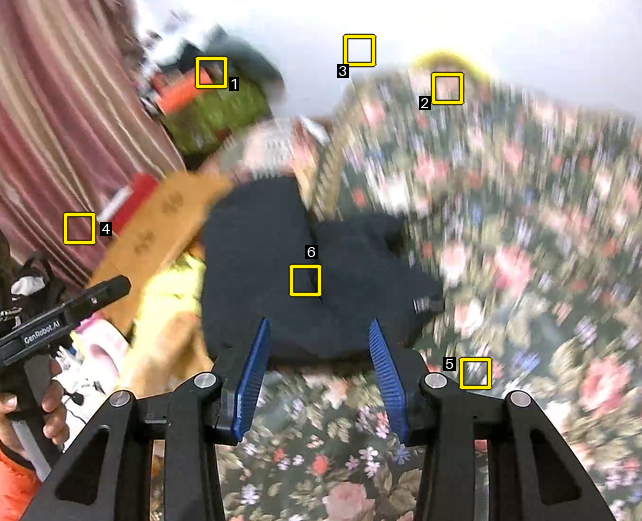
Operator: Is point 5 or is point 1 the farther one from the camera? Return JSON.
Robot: {"estimate": "point 1"}
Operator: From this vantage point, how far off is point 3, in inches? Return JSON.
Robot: {"estimate_in": 41.8}
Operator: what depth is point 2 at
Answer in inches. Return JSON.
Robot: {"estimate_in": 17.6}
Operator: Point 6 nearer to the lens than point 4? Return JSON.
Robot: {"estimate": true}
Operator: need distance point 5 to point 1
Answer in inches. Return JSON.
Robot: {"estimate_in": 58.2}
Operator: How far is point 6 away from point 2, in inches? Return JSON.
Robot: {"estimate_in": 18.2}
